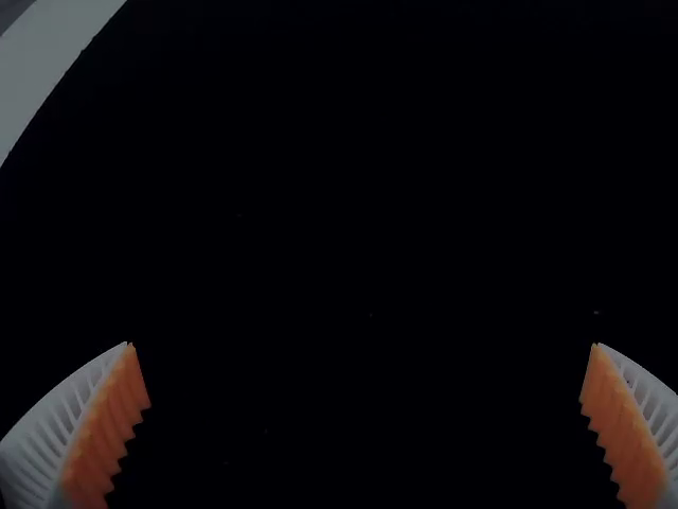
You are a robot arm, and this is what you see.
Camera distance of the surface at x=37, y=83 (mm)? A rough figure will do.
379mm
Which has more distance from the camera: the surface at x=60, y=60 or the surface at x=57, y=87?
the surface at x=60, y=60
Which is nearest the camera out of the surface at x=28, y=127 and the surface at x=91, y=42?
the surface at x=28, y=127
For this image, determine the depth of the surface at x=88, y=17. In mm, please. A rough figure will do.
455mm
